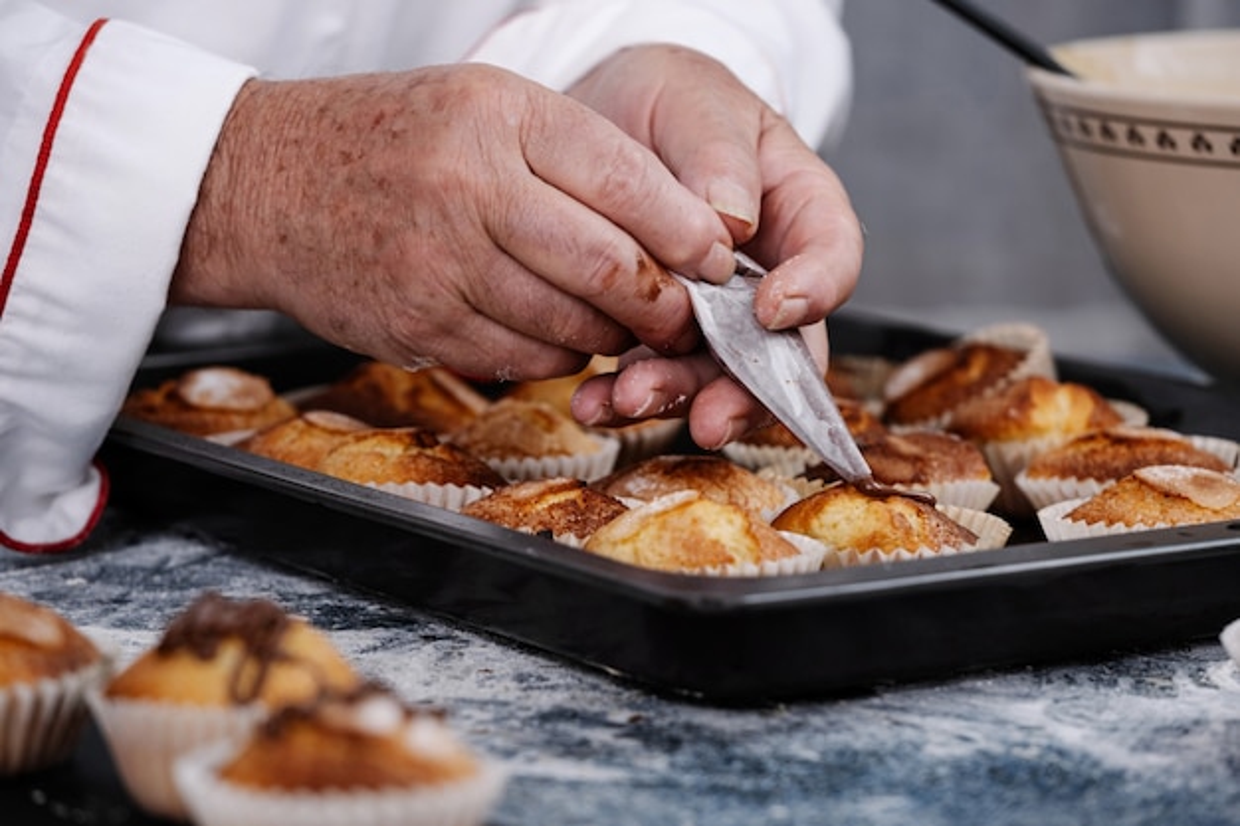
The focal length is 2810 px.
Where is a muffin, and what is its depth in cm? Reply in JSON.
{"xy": [208, 688], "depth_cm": 66.3}
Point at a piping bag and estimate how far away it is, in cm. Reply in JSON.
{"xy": [775, 369], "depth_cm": 84.8}
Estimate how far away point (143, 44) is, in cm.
87.6
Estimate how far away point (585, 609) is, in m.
0.759
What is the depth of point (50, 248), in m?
0.863
